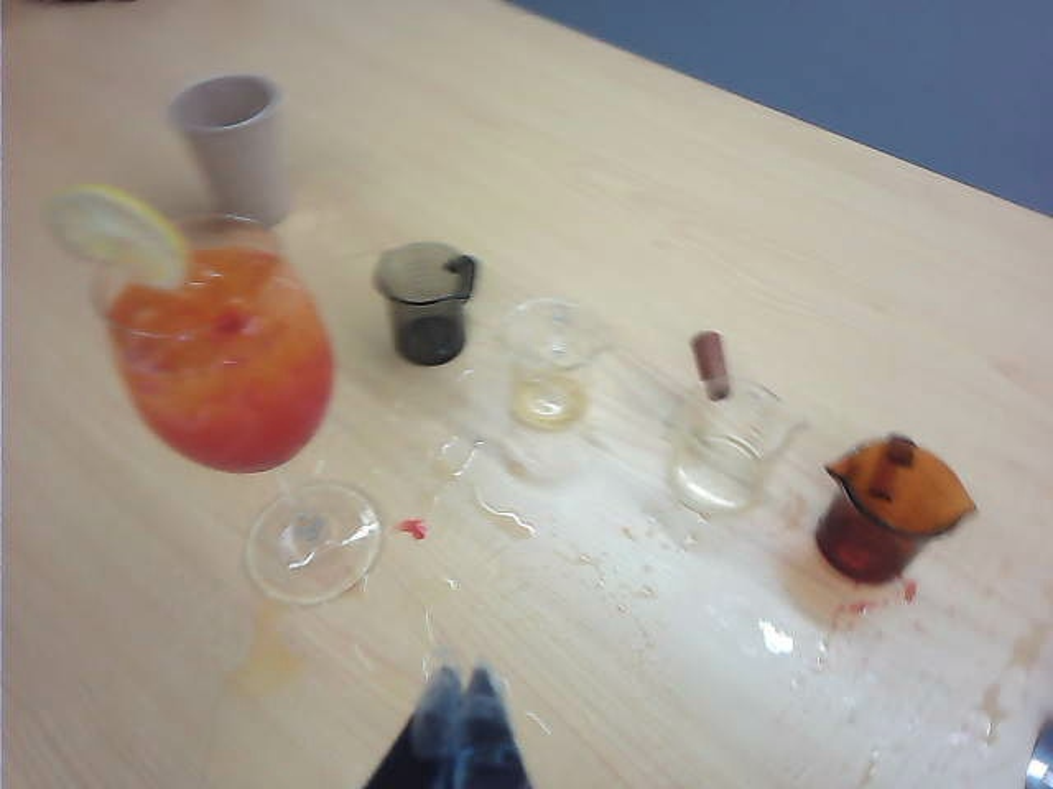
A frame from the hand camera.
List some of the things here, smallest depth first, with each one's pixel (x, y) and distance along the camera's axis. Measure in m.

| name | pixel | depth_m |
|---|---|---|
| lemon slice | [102, 224] | 0.266 |
| clear glass pitcher | [724, 449] | 0.463 |
| gray cup | [231, 127] | 0.513 |
| small clear glass cup | [553, 344] | 0.519 |

